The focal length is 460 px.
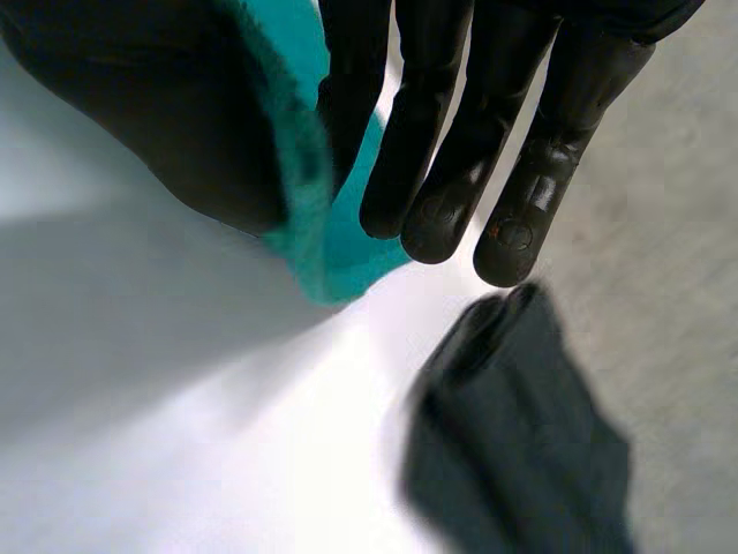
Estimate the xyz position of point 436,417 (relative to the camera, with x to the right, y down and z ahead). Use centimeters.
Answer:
(4.2, 8.5, 26.8)

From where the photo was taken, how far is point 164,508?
0.151 metres

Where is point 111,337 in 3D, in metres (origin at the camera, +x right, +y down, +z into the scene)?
(-0.091, 0.023, 0.161)

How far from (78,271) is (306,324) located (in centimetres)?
11.5

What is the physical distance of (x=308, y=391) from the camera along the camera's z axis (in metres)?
0.227

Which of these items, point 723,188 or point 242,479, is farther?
point 723,188

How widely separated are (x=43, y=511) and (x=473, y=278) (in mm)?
442

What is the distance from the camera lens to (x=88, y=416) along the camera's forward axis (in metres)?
0.145

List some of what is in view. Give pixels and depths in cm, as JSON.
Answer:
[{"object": "black garment", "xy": [519, 439], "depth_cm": 26.2}]

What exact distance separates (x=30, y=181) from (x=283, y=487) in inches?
6.04

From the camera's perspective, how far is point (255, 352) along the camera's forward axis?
21.2 centimetres

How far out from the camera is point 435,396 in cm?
26.6

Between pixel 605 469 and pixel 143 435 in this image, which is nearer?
pixel 143 435

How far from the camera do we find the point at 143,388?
163 mm

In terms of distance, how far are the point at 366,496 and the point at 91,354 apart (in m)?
0.146

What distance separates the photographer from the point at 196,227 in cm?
21.6

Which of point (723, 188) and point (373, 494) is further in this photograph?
point (723, 188)

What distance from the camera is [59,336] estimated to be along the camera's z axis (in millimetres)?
148
